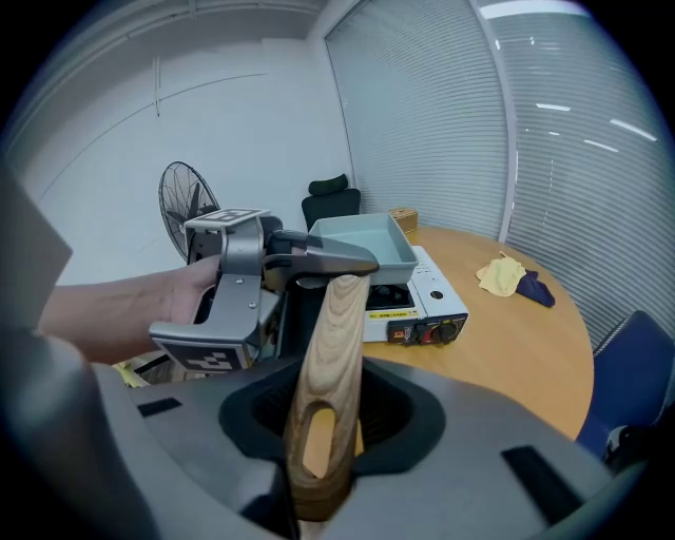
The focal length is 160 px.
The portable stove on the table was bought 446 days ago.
1. What's the depth to the handle near [327, 369]? Answer in m. Reply in plain English.
Along the camera's viewing axis, the handle near [327, 369] is 0.084m out.
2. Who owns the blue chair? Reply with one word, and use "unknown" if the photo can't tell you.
Unknown
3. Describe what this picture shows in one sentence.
A gripper holds a wooden handle in front of a round table with a portable stove, a pale green rectangular pan and some cloths, while a person's hand holds another gripper device on the left.
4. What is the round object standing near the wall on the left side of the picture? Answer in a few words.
A black fan
5. Distance of the point at [267, 181] from the lens? Answer in m. Reply in plain English.
From where the picture was taken, the point at [267, 181] is about 1.035m away.
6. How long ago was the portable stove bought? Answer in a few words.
446 days ago
